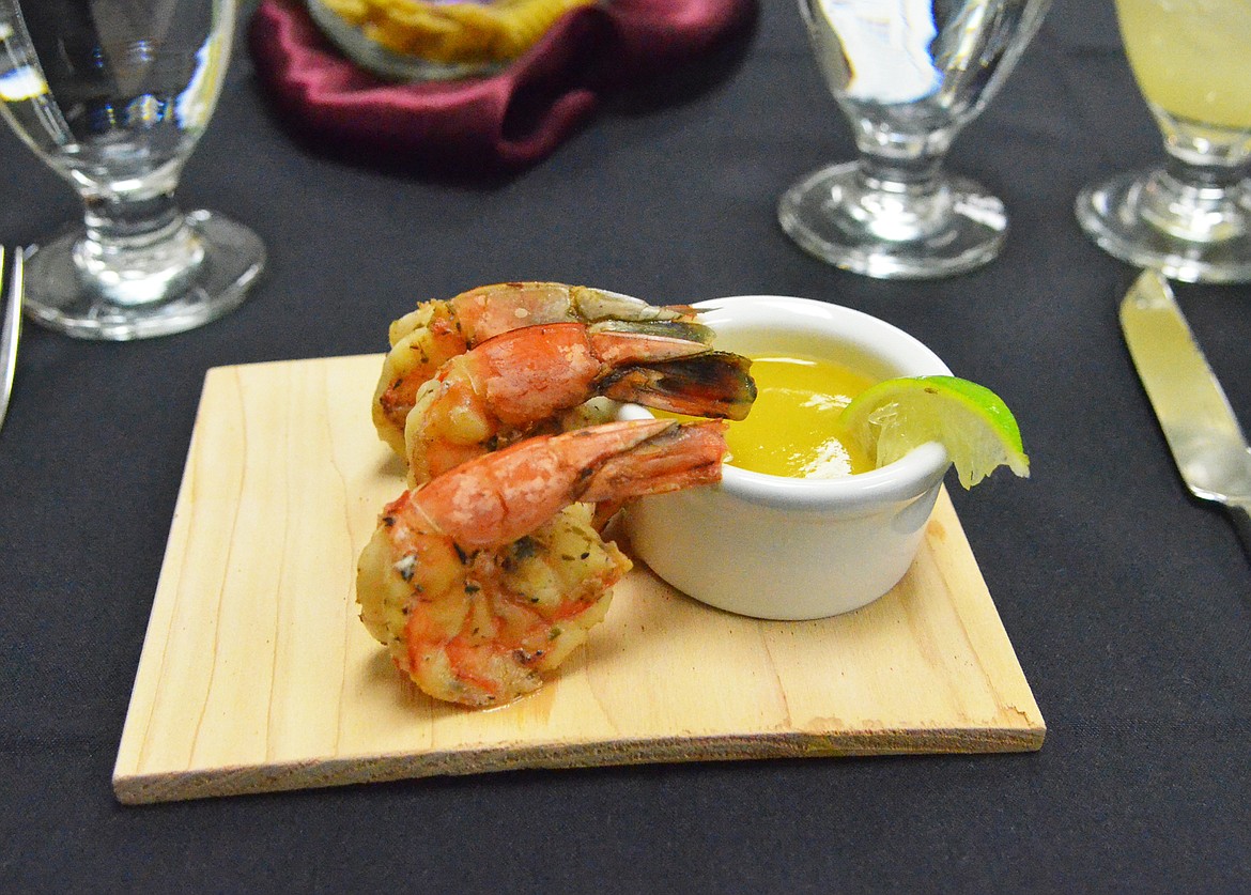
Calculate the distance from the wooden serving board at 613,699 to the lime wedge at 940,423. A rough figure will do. 10cm
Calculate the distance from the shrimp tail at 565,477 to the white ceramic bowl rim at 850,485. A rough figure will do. 6cm
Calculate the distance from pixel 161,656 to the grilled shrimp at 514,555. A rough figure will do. 9cm
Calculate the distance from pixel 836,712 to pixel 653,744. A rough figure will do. 4cm
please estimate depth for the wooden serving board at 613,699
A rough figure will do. Depth: 40cm.
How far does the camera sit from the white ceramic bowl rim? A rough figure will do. Its depth is about 39cm.
